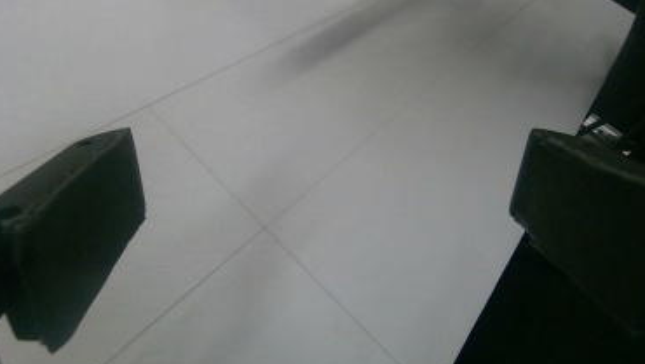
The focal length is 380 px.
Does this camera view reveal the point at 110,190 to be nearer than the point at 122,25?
Yes

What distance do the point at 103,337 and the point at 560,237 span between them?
0.15 m

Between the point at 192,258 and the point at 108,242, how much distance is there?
0.10 m

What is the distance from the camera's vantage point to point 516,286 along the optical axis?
0.22 m

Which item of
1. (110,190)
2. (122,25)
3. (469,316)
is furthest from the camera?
(122,25)

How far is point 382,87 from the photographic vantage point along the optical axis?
10.58 inches

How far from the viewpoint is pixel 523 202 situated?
90 millimetres

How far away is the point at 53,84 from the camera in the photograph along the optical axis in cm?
18.7

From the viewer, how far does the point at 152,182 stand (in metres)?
0.18

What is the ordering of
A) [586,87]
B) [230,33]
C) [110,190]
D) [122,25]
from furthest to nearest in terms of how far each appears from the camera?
[586,87] → [230,33] → [122,25] → [110,190]

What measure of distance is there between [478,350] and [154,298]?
155 mm

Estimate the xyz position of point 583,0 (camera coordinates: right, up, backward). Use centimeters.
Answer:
(31.3, 21.9, -46.6)

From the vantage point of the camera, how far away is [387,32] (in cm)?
30.6

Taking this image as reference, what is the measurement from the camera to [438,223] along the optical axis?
0.732ft

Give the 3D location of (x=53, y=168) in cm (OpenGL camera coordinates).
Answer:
(-4.7, 0.2, -6.4)

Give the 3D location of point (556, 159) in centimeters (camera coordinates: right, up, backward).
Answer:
(4.8, 0.5, -8.0)

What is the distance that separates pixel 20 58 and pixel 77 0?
56 mm

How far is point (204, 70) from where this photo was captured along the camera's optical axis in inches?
8.83

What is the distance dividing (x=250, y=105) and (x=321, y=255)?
0.321ft

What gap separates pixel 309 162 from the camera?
0.21 m

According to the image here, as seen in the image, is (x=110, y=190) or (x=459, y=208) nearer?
(x=110, y=190)

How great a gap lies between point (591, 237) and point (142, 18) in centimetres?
25.3
